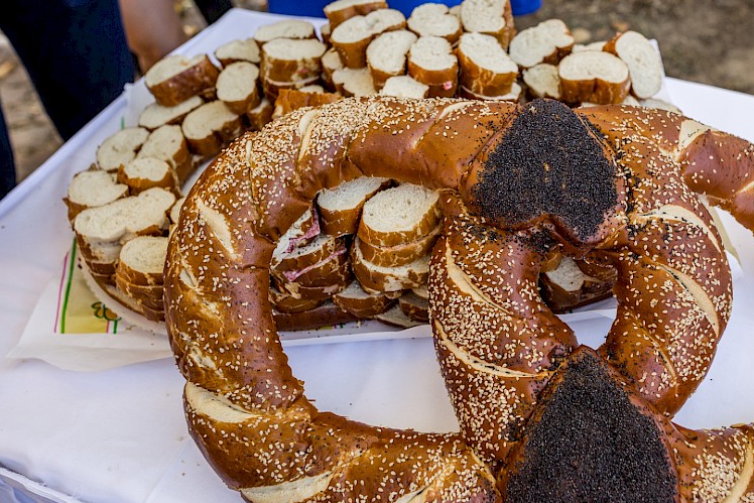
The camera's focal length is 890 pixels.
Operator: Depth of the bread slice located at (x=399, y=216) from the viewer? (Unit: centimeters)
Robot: 78.6
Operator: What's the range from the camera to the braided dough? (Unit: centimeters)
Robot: 70.4
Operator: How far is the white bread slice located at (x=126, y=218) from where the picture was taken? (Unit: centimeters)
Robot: 85.7
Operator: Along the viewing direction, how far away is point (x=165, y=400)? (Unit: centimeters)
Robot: 81.1
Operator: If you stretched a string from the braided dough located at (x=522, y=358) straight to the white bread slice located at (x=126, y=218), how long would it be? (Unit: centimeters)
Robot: 41.9
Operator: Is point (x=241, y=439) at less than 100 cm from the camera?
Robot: Yes.
